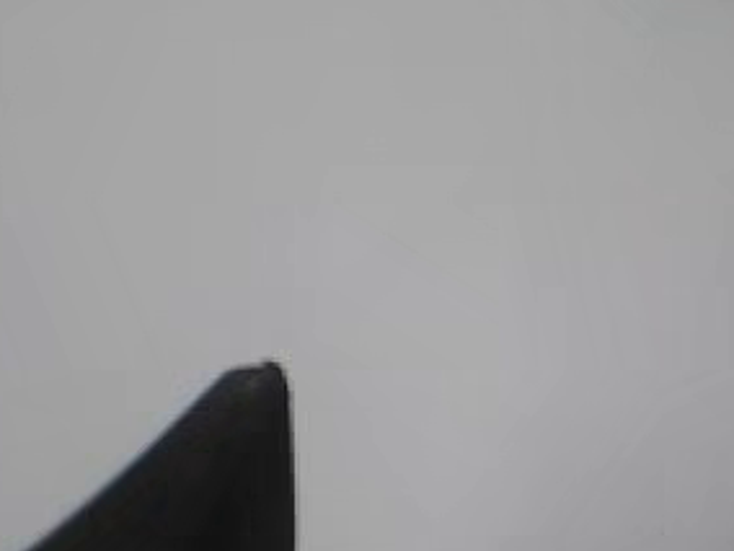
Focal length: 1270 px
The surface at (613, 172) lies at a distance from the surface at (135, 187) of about 15.6 centimetres.
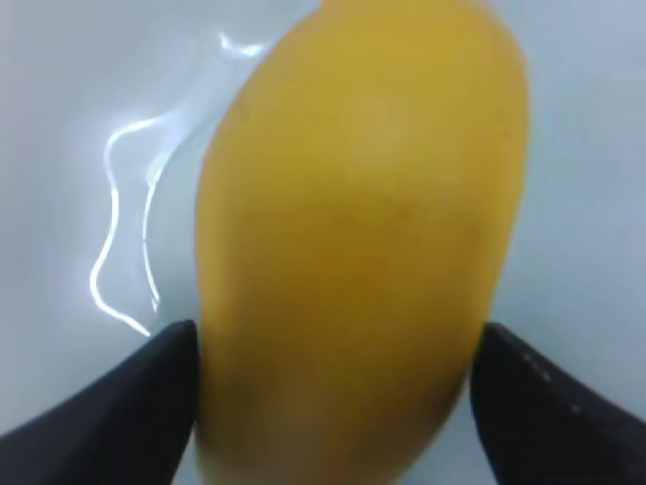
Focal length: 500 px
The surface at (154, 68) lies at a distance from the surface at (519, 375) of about 11.9 centimetres.
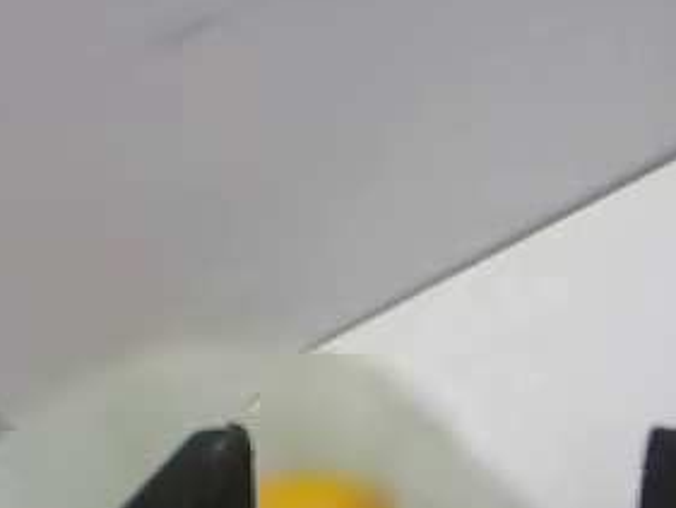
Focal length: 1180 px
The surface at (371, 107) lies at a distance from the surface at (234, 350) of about 9.5 centimetres.
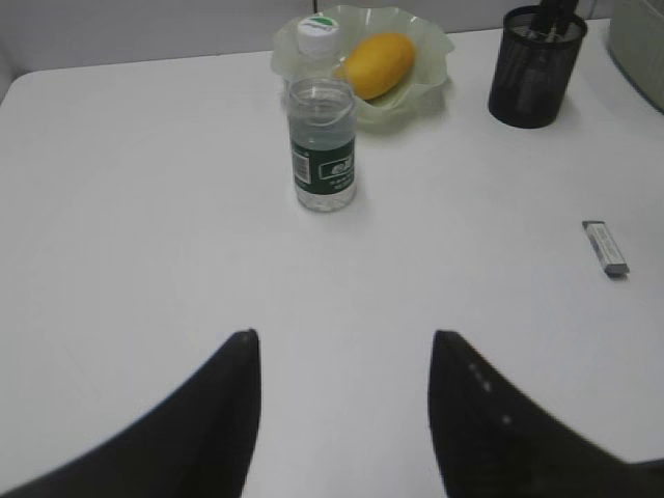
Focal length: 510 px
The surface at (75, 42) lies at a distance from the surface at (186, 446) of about 70.7 centimetres.
